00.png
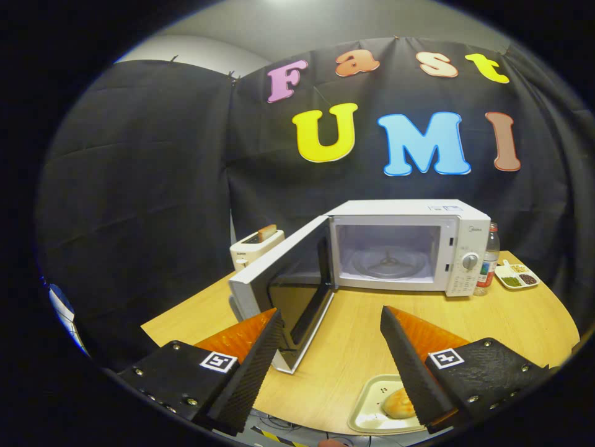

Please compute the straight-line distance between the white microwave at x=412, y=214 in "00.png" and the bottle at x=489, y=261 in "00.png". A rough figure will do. 25 cm.
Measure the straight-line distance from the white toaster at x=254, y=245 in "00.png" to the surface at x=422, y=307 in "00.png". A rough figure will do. 49 cm.
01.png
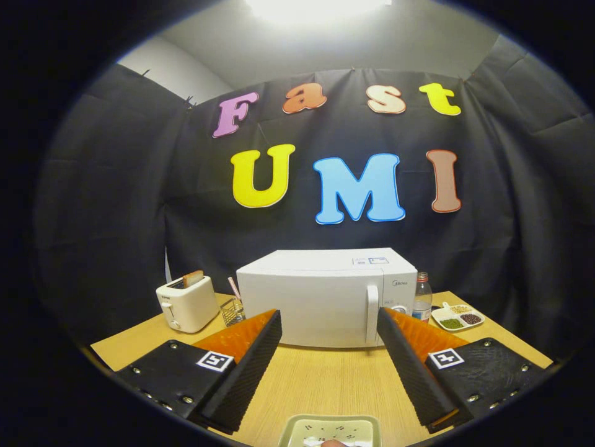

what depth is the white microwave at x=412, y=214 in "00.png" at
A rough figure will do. 38 cm.
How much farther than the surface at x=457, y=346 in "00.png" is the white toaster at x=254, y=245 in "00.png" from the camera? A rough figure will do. 52 cm.
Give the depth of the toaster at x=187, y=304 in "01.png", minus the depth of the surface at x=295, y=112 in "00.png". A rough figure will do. -38 cm.
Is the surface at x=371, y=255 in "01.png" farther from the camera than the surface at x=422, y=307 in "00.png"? Yes.
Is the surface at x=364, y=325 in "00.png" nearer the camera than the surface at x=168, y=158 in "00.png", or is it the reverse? The surface at x=364, y=325 in "00.png".
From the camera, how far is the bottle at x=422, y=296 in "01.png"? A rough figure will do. 35 cm.
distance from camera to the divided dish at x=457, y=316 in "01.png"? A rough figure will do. 39 cm.
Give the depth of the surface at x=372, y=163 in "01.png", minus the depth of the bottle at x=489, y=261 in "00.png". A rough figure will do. 41 cm.
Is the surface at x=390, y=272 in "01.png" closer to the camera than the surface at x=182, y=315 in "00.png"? Yes.
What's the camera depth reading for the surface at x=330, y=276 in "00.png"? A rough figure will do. 48 cm.
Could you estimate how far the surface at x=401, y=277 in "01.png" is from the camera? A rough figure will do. 34 cm.
